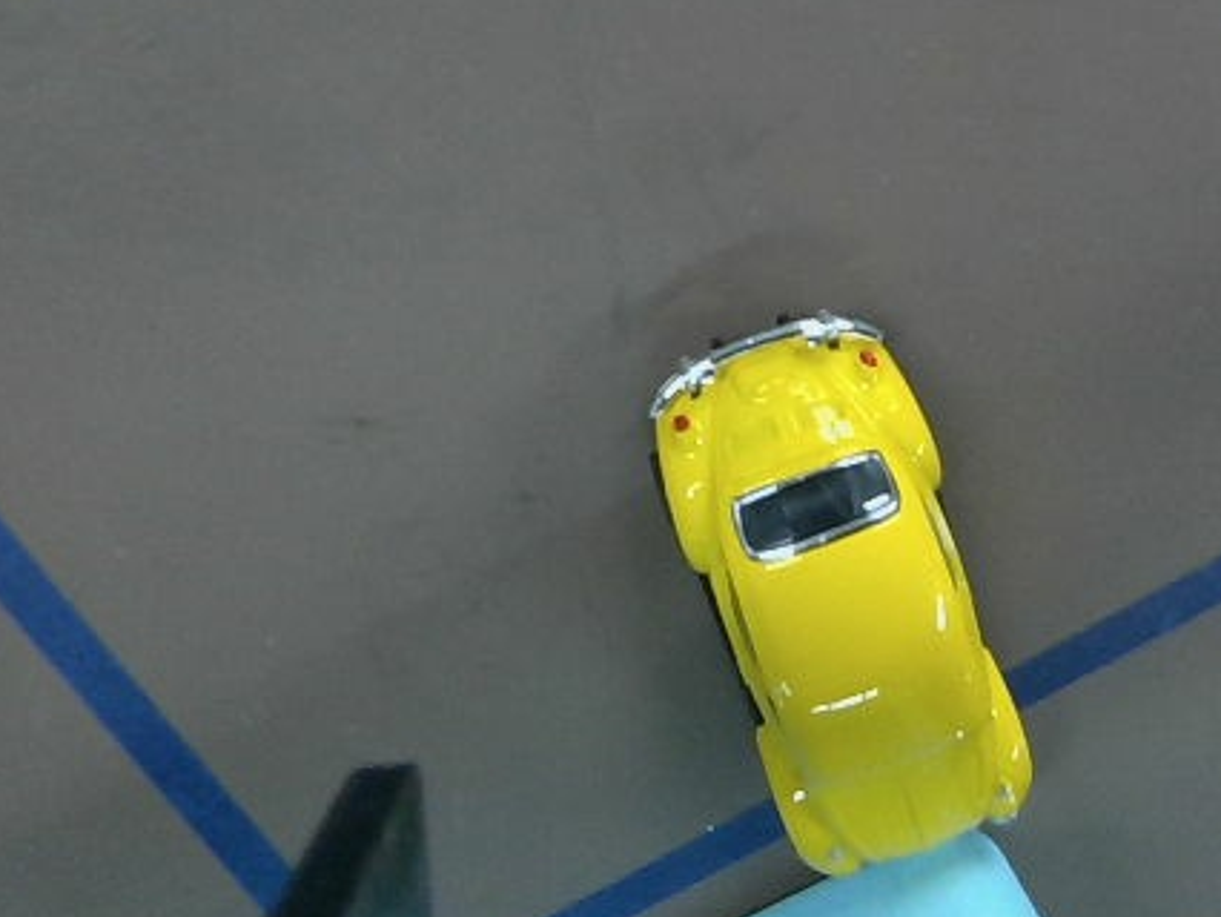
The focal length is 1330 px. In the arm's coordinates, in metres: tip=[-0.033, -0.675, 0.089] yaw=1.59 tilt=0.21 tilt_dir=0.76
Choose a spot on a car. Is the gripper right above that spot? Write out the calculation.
Car: at (795, 462)
Spot straight below the gripper: (750, 589)
Gap right in the image: about 0.008 m
Gap up in the image: about 0.019 m
Image right, in the arm's axes = (cos(yaw), sin(yaw)) = (cos(1.59), sin(1.59)) = (-0.019, 1.000)
Image up, in the arm's axes = (-sin(yaw), cos(yaw)) = (-1.000, -0.019)
Move = gap right * image right + gap up * image up = 0.008 * (-0.019, 1.000) + 0.019 * (-1.000, -0.019) = (-0.019, 0.008) m
Goal = tip + move = (-0.033, -0.675) + (-0.019, 0.008) = (-0.052, -0.667) m
Distance to move = sqrt((-0.019)^2 + 0.008^2) = 0.021 m
Lined up (within 0.02 m)? 0.021 >= 0.02, so no
